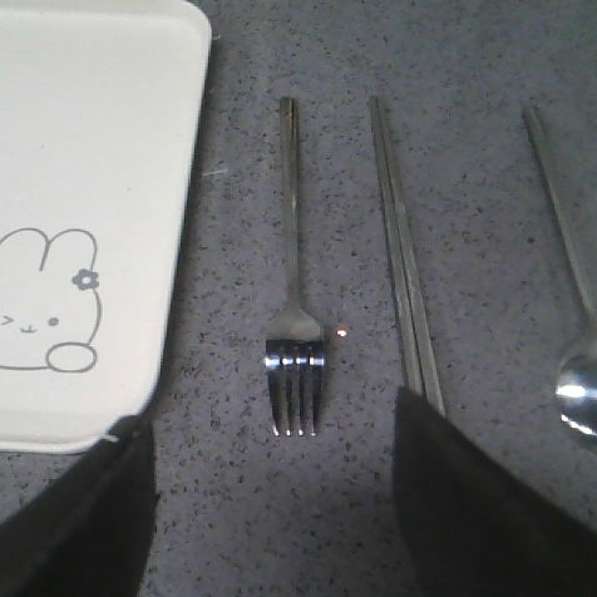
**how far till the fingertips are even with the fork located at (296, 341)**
Roughly 5 in ahead of the tips.

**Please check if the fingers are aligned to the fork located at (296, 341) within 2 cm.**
no

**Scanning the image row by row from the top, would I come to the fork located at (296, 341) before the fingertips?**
Yes.

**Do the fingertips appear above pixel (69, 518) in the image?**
Yes.

